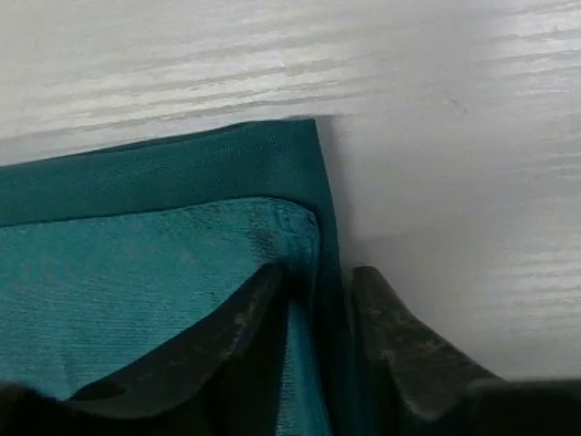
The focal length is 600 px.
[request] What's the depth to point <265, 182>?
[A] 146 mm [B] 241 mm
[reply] A
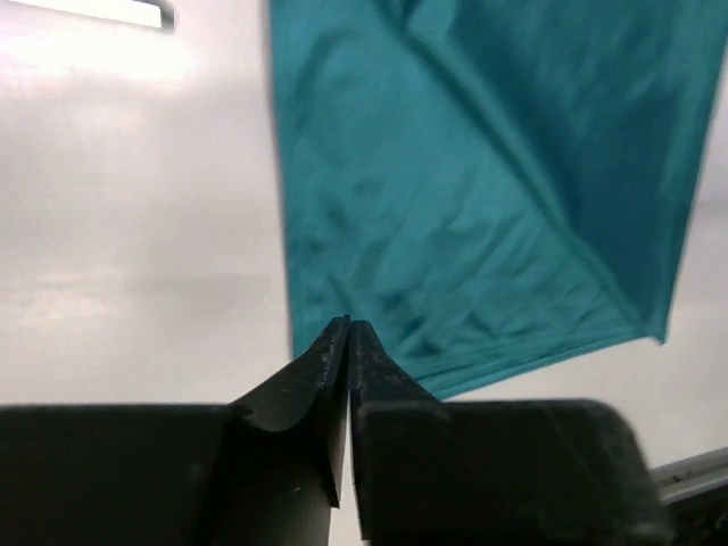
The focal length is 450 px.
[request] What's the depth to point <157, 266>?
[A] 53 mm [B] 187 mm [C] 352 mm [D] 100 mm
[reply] B
